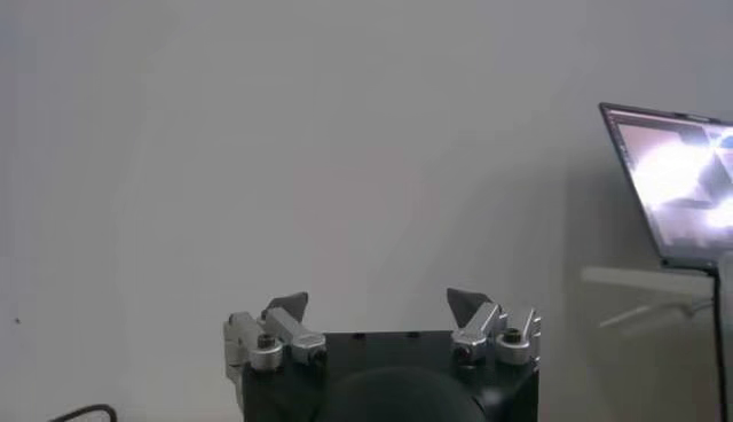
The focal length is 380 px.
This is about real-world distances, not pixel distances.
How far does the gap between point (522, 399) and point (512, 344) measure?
0.078 ft

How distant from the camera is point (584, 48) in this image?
25.57 inches

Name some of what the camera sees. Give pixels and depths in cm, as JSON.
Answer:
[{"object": "laptop screen", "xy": [675, 172], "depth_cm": 53.1}]

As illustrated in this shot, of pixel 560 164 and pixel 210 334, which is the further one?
pixel 560 164

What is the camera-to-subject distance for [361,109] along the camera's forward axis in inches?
21.73

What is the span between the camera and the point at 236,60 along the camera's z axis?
1.673ft

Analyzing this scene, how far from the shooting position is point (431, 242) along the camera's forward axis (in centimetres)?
56.5

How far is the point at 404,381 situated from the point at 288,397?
0.040 meters

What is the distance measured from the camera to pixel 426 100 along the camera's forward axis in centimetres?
57.7

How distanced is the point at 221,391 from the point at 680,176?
0.699 meters

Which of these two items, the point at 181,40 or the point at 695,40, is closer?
the point at 181,40

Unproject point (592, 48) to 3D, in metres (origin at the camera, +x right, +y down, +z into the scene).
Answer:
(0.392, -0.295, 0.654)

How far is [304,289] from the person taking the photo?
522mm

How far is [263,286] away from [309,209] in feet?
0.397

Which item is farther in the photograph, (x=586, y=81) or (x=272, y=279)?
(x=586, y=81)

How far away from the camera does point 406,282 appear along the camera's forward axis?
553 mm

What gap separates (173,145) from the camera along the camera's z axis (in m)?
0.488

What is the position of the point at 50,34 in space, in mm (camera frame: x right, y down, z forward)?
(-382, -219, 449)
